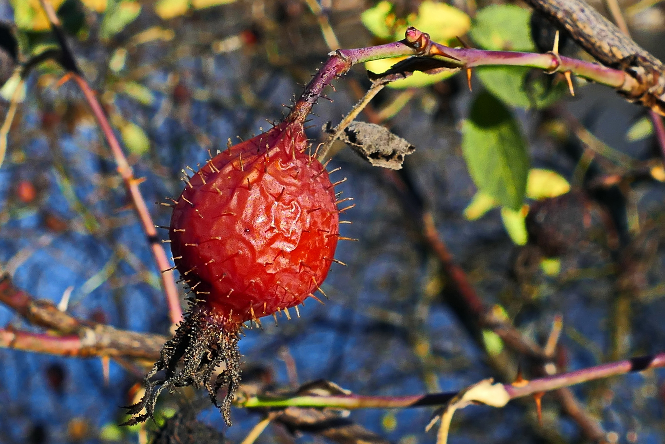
the rose hip stem at <460, 61> observed depth ... 11.6 centimeters
sensor-to-dead leaf fragment at <377, 144> distance ... 12.0 centimeters
which farther the spot at pixel <177, 238> vs the spot at pixel <476, 126> ... the spot at pixel <476, 126>
the spot at pixel <358, 135> distance from lens ... 12.0 centimeters
camera-to-spot at pixel <284, 169> distance ... 11.9 centimeters
